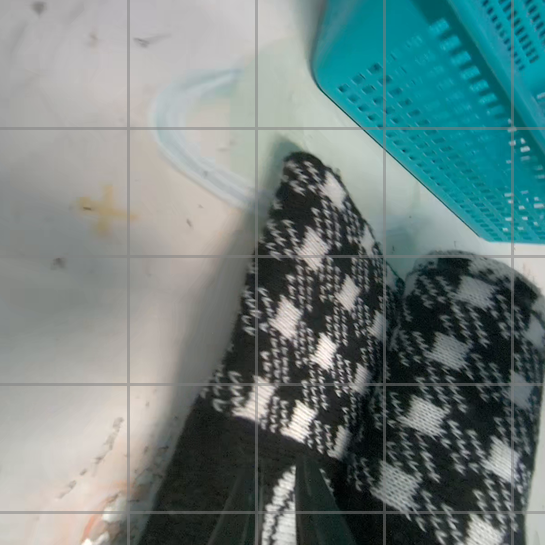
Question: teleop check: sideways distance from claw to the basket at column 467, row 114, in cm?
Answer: right by 11.5 centimetres

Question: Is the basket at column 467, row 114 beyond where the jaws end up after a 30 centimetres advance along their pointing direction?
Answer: no

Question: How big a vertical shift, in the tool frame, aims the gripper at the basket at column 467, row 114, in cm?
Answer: up by 9.2 centimetres

